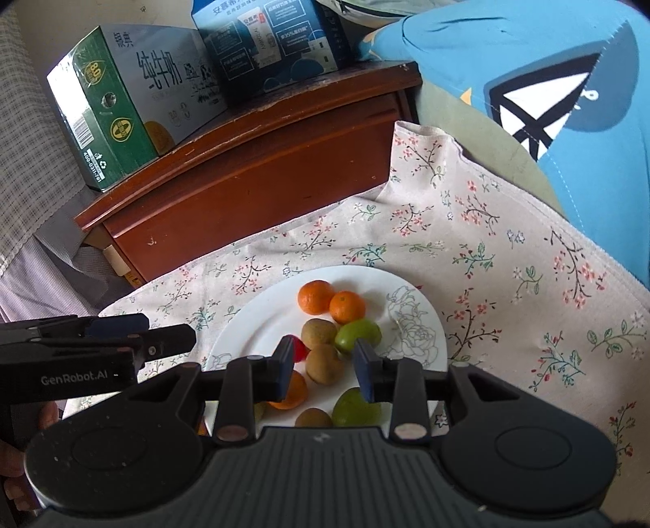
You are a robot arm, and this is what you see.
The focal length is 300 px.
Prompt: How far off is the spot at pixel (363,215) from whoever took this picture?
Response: Approx. 35.3 cm.

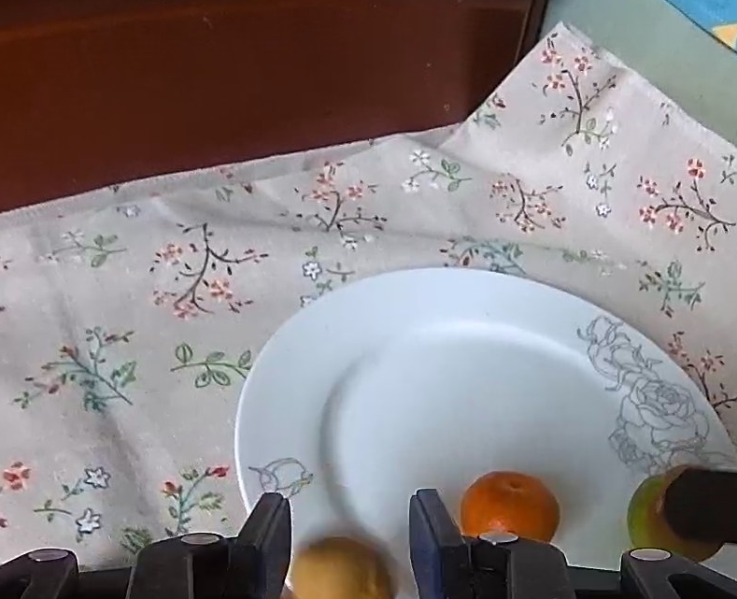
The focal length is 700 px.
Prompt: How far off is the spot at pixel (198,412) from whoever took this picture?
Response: Approx. 25.6 cm.

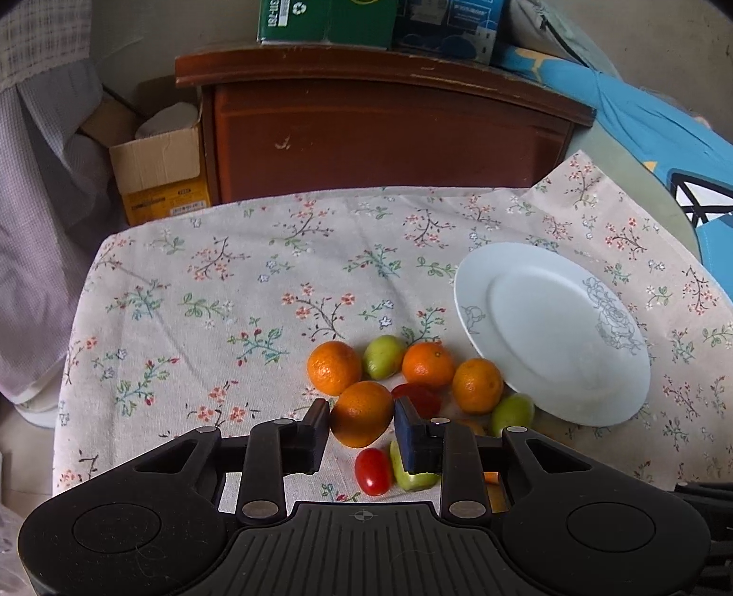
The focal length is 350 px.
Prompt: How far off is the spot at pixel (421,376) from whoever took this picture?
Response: Approx. 20.7 cm.

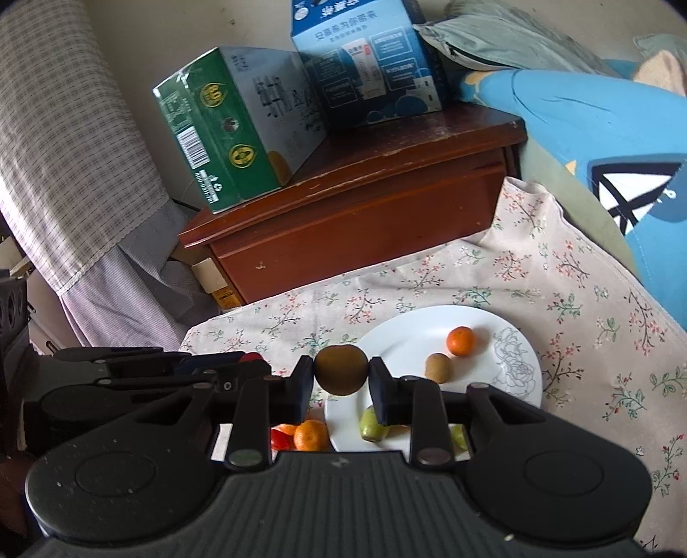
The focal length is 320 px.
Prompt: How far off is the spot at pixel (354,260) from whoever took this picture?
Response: Approx. 44.9 cm.

